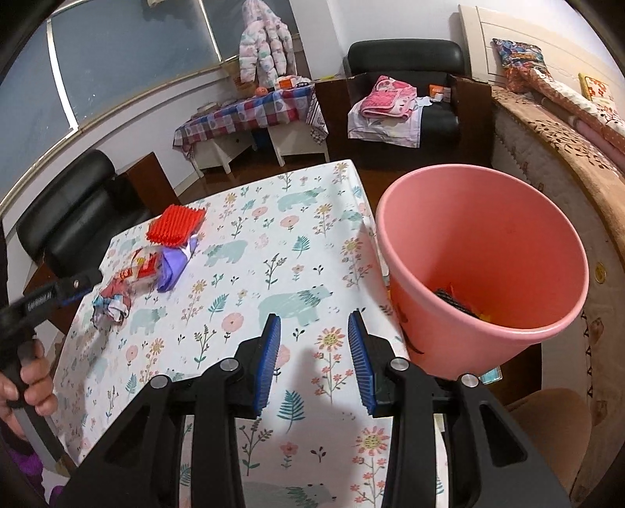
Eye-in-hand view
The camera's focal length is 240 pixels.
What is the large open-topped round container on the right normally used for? Holding rubbish or other items
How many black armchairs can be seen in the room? There are two black armchairs.
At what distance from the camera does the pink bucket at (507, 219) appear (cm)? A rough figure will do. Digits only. 23
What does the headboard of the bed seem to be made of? Cream-coloured wood
